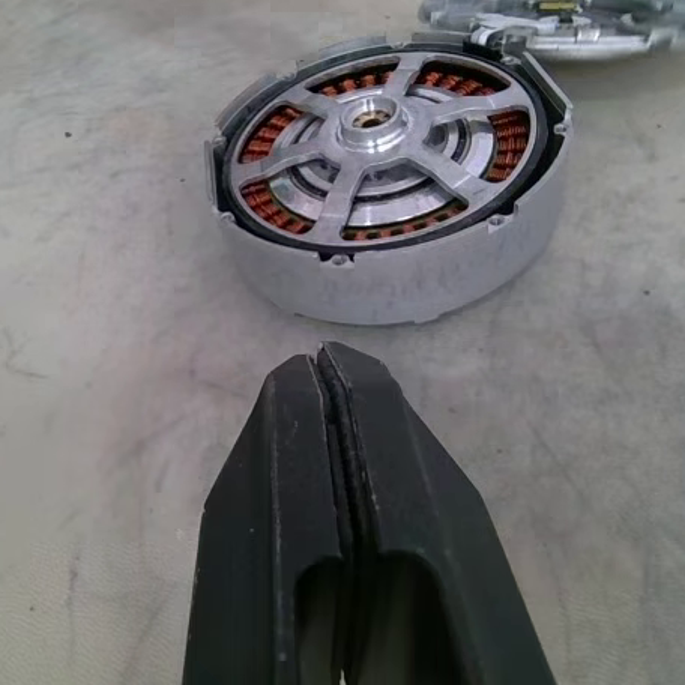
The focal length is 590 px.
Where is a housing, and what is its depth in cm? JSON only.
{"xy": [391, 271], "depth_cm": 13.5}
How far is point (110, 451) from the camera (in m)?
0.155
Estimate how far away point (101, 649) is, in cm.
12.6
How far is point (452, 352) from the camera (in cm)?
14.4
